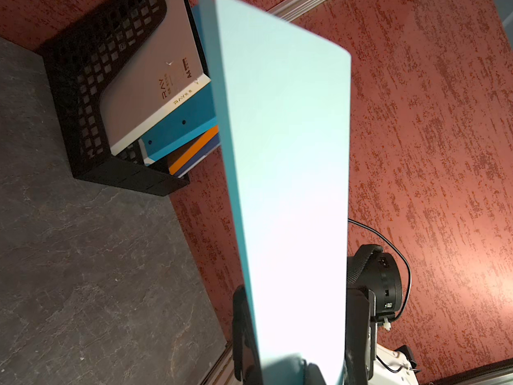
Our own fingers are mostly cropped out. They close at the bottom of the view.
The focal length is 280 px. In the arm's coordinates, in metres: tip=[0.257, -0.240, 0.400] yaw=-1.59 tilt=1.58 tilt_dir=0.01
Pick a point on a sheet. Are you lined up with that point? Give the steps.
Sheet: at (291, 170)
Where the gripper would land if it went straight down: (286, 379)
Error right in the image ≈ -0.060 m
Error up in the image ≈ 0.004 m
Image right, in the arm's axes = (cos(yaw), sin(yaw)) = (cos(-1.59), sin(-1.59)) = (-0.019, -1.000)
Image up, in the arm's axes = (-sin(yaw), cos(yaw)) = (1.000, -0.019)
Move = error right × image right + error up × image up = -0.060 × (-0.019, -1.000) + 0.004 × (1.000, -0.019) = (0.005, 0.060) m
Target = tip + move = (0.257, -0.240) + (0.005, 0.060) = (0.262, -0.180) m
Distance to move = √(0.005² + 0.060²) = 0.060 m
Lined up (within 0.02 m)? 0.060 ≥ 0.02, so no
